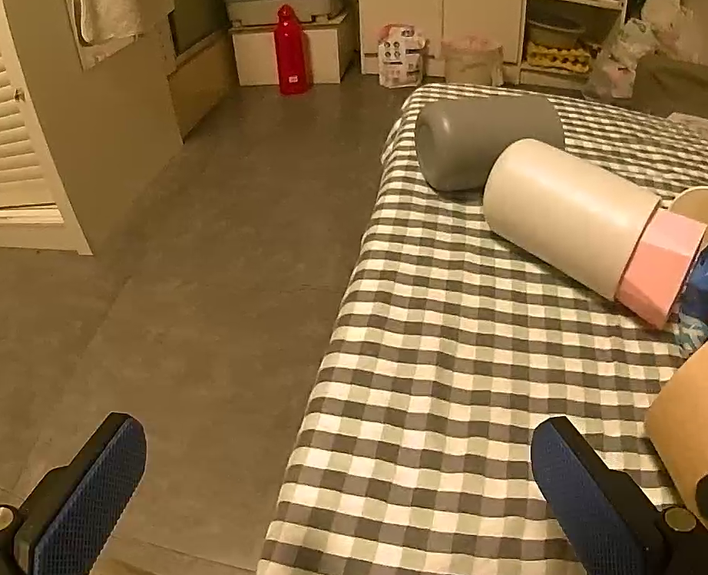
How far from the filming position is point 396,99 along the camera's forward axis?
1.739 m

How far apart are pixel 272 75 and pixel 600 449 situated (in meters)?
2.009

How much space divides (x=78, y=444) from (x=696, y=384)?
0.900 metres

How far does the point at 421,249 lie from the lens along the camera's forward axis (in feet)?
0.977

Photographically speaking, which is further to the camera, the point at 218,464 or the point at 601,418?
the point at 218,464

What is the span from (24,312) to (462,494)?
3.852 ft

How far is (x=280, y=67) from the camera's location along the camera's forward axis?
1762 millimetres

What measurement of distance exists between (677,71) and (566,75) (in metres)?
0.963

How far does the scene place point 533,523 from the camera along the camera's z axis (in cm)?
16.8

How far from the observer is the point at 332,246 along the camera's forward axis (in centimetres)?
110.7

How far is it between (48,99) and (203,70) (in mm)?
901

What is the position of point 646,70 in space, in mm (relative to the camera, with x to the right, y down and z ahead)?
(753, -552, 941)

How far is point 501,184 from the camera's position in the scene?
0.267 meters

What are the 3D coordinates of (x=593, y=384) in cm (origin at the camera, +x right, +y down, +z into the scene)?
(12.4, 5.0, 21.8)

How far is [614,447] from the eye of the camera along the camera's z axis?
0.190 metres

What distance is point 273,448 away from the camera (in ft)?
2.434

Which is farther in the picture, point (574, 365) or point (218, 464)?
point (218, 464)

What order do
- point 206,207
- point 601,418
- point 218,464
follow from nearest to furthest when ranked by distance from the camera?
point 601,418 → point 218,464 → point 206,207

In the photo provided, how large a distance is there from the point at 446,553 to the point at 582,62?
2.179 m

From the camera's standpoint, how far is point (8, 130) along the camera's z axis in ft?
2.884

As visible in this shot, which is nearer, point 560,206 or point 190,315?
point 560,206

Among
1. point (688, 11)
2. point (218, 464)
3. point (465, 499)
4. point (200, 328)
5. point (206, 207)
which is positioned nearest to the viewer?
point (465, 499)

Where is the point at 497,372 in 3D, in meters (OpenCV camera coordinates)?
(0.073, 0.043, 0.228)
